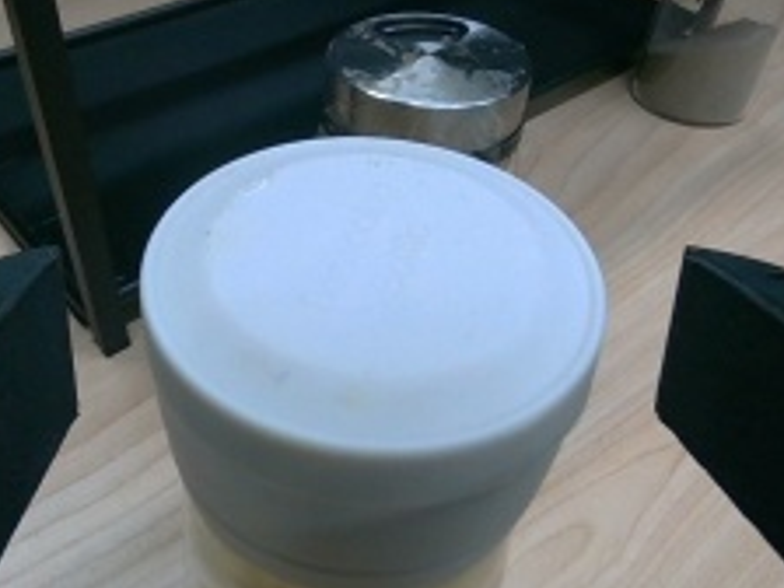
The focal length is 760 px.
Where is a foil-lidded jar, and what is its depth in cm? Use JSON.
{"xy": [432, 71], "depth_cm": 20.6}
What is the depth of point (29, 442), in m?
0.092
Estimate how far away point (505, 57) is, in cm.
21.0
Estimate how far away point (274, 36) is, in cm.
43.8
